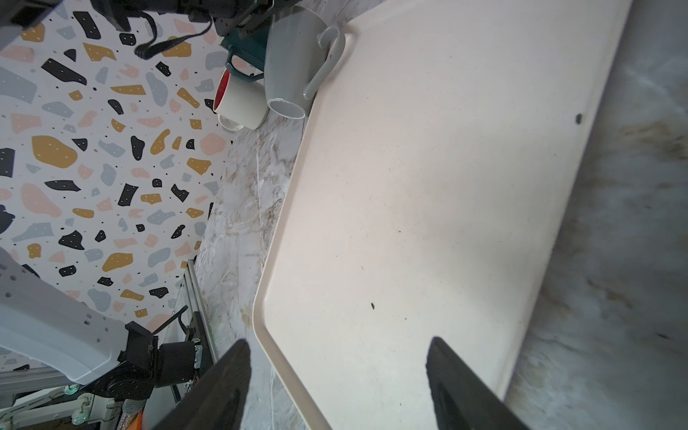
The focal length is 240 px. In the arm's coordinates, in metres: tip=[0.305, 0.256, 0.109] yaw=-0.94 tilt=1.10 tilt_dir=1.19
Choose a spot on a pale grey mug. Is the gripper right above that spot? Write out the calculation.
Pale grey mug: pixel (299, 65)
Going straight down, the gripper lands at: (443, 341)
Gap right in the image ≈ -0.106 m
Gap up in the image ≈ 0.278 m
Image right, in the arm's axes = (cos(yaw), sin(yaw)) = (cos(-0.94), sin(-0.94)) = (0.590, -0.808)
Image up, in the arm's axes = (-sin(yaw), cos(yaw)) = (0.808, 0.590)
Move = gap right × image right + gap up × image up = -0.106 × (0.590, -0.808) + 0.278 × (0.808, 0.590) = (0.162, 0.250) m
Target = tip + move = (0.305, 0.256) + (0.162, 0.250) = (0.467, 0.506) m
Length of the move = √(0.162² + 0.250²) = 0.298 m
Lined up (within 0.02 m)? 0.298 ≥ 0.02, so no
